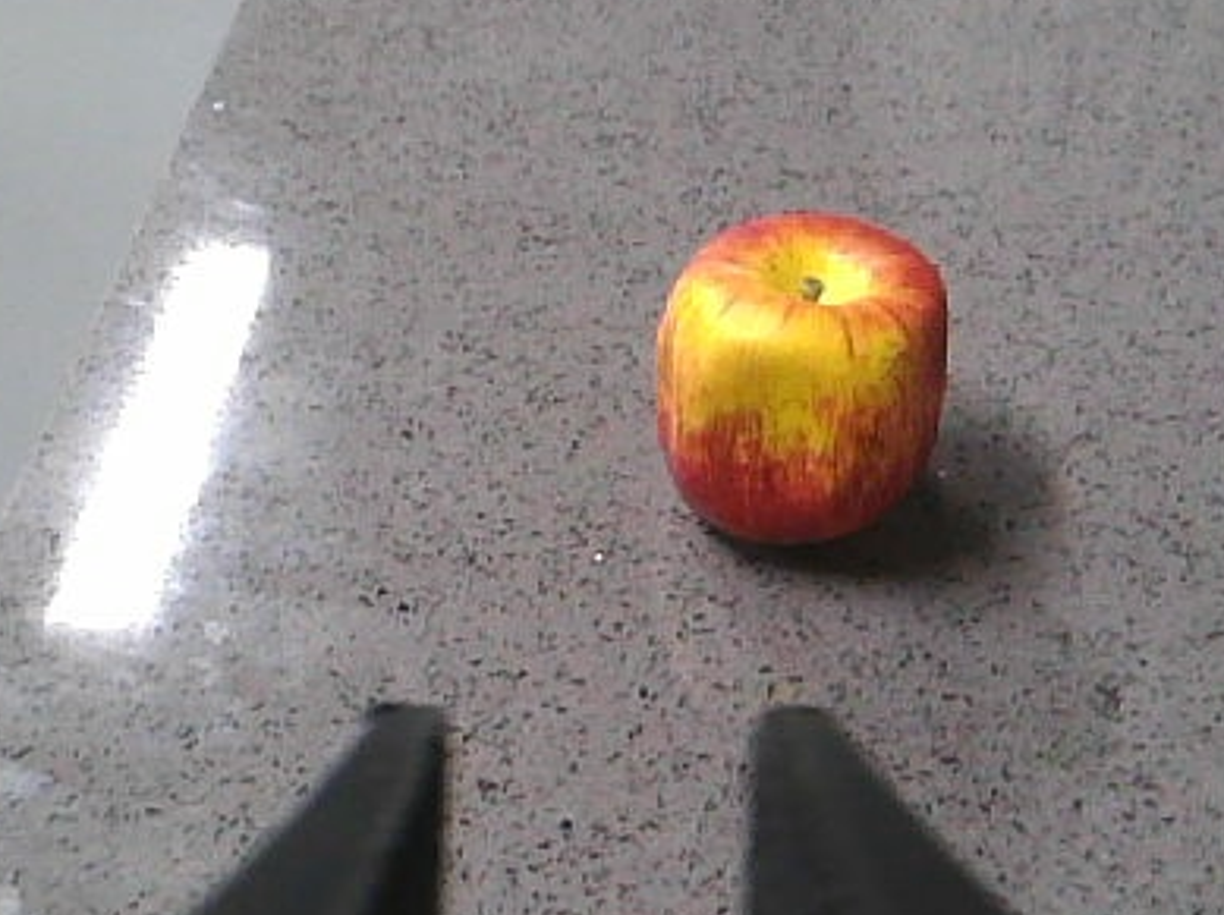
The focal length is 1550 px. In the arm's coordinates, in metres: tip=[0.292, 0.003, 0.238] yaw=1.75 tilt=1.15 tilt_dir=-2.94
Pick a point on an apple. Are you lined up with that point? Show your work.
Apple: at (807, 322)
Going straight down, the gripper lands: below the image
Gap right in the image ≈ 0.041 m
Gap up in the image ≈ 0.188 m
Image right, in the arm's axes = (cos(yaw), sin(yaw)) = (cos(1.75), sin(1.75)) = (-0.178, 0.984)
Image up, in the arm's axes = (-sin(yaw), cos(yaw)) = (-0.984, -0.178)
Move = gap right × image right + gap up × image up = 0.041 × (-0.178, 0.984) + 0.188 × (-0.984, -0.178) = (-0.192, 0.007) m
Target = tip + move = (0.292, 0.003) + (-0.192, 0.007) = (0.100, 0.010) m
Distance to move = √((-0.192)² + 0.007²) = 0.192 m
Lined up (within 0.02 m)? 0.192 ≥ 0.02, so no
